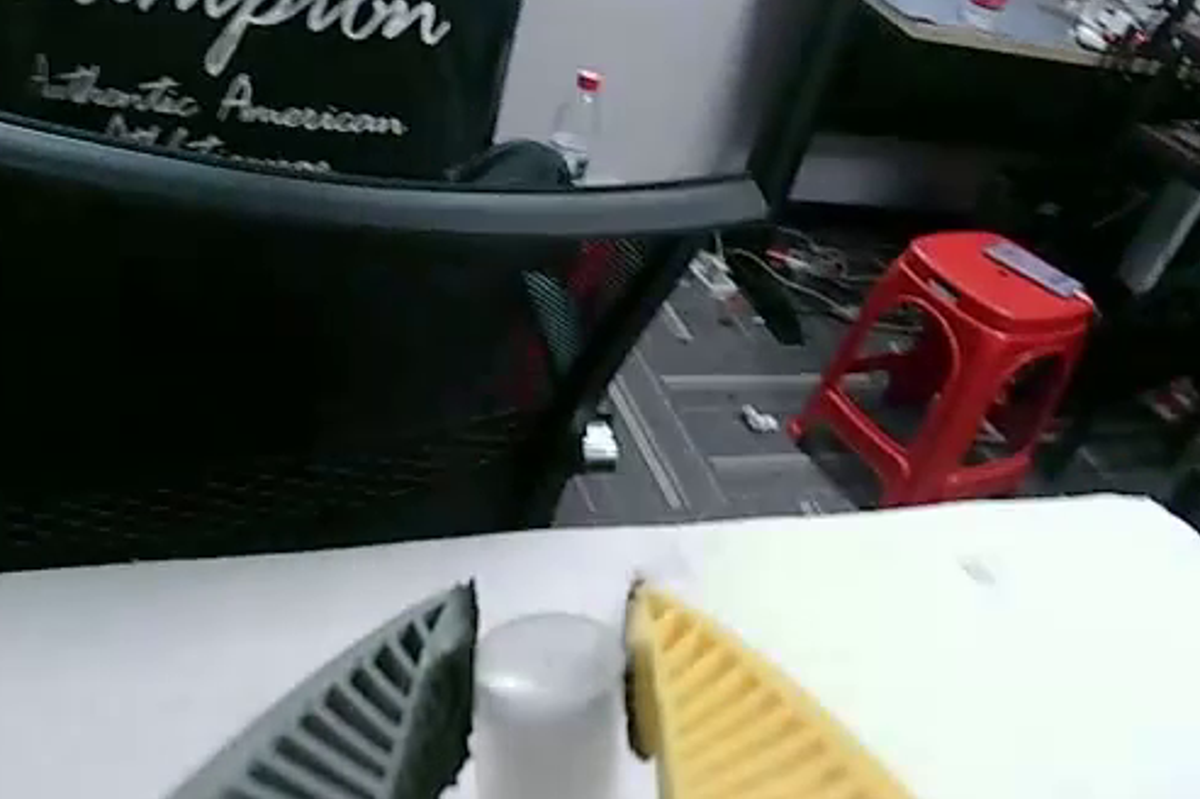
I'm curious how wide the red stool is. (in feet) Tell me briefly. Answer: The true width of the red stool is 1.3 ft.
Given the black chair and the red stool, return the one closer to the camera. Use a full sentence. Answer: Comparing the black chair and the red stool, the smaller distance from the camera belongs to the black chair.
